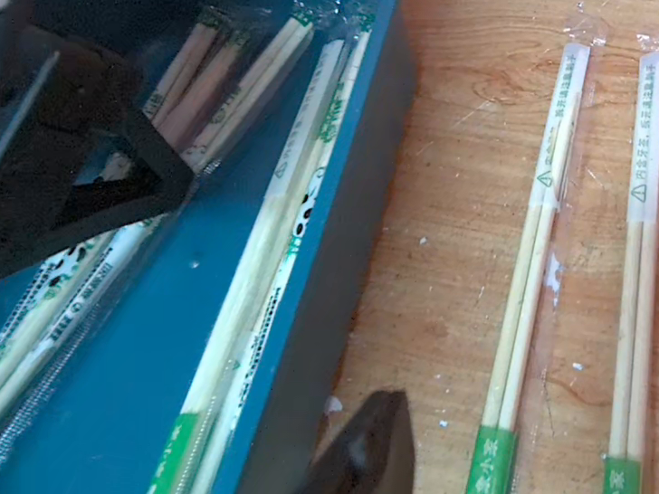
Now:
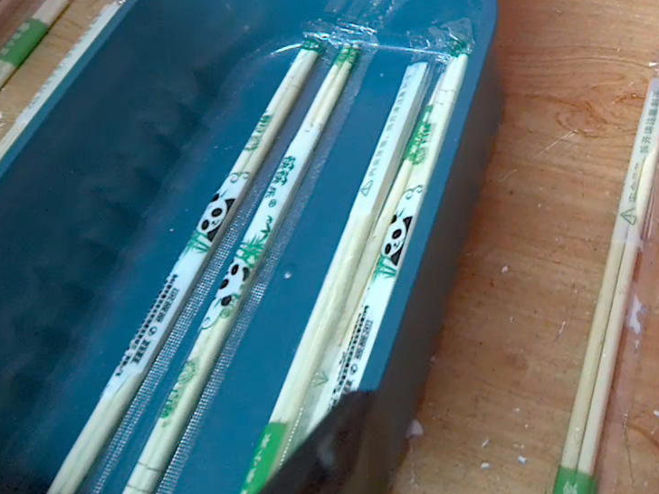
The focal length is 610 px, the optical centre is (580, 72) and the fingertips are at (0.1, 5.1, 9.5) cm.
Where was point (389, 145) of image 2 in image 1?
[304, 125]
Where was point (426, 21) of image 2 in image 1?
out of view
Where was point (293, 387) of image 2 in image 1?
[206, 376]
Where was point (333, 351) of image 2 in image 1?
[246, 336]
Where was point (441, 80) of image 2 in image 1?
[352, 56]
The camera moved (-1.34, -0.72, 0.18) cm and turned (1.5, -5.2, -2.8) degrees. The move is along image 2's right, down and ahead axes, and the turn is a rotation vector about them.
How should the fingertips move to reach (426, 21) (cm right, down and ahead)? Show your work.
In image 1: out of view, so can't triangulate
Depth by eye ≈ 28.8 cm
Right of the camera ≈ -7.3 cm
Down from the camera ≈ -2.2 cm
Offset = (right, down, depth) - fingertips = (-7.3, -2.2, 28.8) - (0.1, 5.1, 9.5) = (-7.4, -7.3, 19.3) cm
Between the fingers? no
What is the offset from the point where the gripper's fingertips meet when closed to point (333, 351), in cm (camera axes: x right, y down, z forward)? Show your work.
In image 1: (246, 336)
Lens distortion: small
Corrected for the turn = (246, 336) rotated by (-1.5, 5.2, 2.8) degrees = (299, 328)
Disparity in x = 299 - 333 = -34 px
Pixels from centre = 299 - 580 = -281 px
Depth = (focal length * move right - pixels from centre * move ahead) / disparity = (610 * (-1.34) - (-281) * 0.18) / (-34) = (-817.4 - (-50.58)) / (-34) = -766.82 / (-34) = 22.6 cm
Right of the camera ≈ -9.1 cm
Down from the camera ≈ 9.6 cm
Offset = (right, down, depth) - fingertips = (-9.1, 9.6, 22.6) - (0.1, 5.1, 9.5) = (-9.2, 4.5, 13.1) cm
Between the fingers? no
